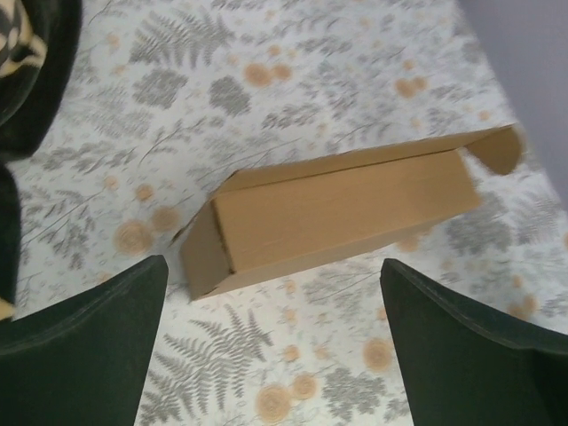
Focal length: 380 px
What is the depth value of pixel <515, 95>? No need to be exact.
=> It's roughly 0.78 m from the lens.
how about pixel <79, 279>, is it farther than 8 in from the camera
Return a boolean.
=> True
